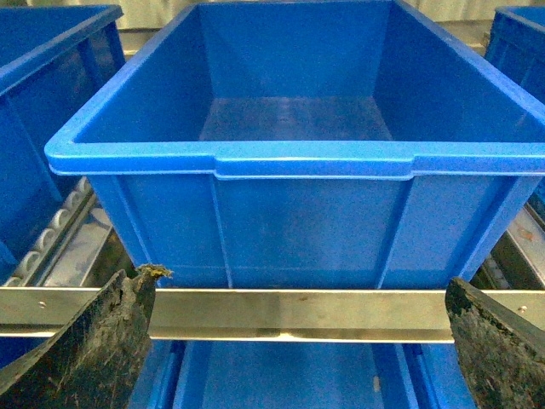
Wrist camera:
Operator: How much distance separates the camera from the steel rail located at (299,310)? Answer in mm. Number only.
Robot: 292
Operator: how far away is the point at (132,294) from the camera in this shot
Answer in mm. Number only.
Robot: 86
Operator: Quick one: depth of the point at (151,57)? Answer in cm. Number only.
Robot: 35.3
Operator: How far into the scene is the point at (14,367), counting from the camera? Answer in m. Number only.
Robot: 0.065
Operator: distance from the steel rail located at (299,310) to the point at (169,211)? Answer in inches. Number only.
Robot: 5.4
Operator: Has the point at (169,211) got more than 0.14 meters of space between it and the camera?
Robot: Yes
